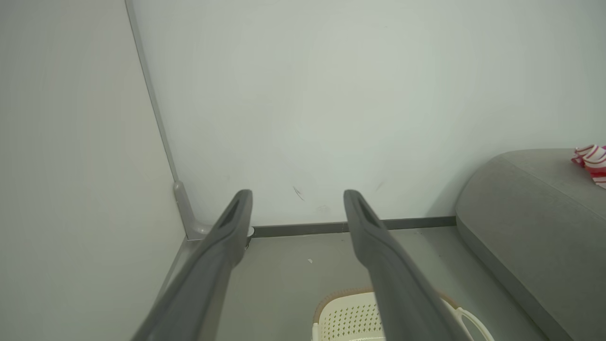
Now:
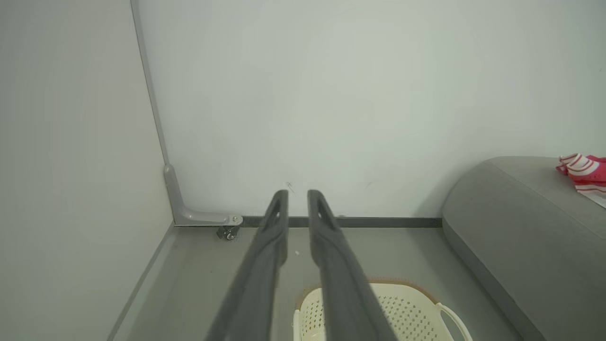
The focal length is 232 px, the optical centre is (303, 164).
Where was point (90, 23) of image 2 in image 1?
[91, 50]
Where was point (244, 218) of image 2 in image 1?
[255, 228]
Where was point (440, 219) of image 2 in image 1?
[454, 218]
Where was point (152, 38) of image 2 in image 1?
[153, 57]
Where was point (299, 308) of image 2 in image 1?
[317, 320]
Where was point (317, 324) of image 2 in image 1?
[337, 333]
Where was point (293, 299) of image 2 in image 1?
[309, 308]
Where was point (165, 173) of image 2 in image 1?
[175, 190]
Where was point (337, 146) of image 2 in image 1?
[344, 151]
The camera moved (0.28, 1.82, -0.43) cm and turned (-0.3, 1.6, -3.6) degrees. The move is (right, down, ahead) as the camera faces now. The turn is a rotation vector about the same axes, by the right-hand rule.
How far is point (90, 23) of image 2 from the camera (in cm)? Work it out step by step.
Same point in image 1: (91, 50)
Lens distortion: too large to triangulate
Depth by eye ≈ 32.5 cm
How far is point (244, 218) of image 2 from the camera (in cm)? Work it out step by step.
Same point in image 1: (255, 228)
Lens distortion: small
With the camera's turn undone = (255, 228) rotated by (0.3, -1.6, 3.6) degrees = (244, 224)
Shift in y = 224 - 218 = 6 px, too small to triangulate
Depth by eye ≈ 73.0 cm
